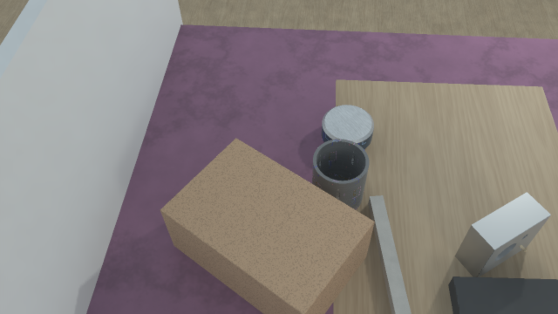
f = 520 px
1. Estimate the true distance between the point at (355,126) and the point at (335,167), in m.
0.084 m
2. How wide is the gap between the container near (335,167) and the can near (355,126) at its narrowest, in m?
0.038 m
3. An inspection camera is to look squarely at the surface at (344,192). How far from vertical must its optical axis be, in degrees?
90 degrees
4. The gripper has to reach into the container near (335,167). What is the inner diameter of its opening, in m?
0.070 m
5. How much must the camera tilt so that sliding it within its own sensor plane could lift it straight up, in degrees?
52 degrees
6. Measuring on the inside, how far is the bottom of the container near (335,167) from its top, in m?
0.081 m
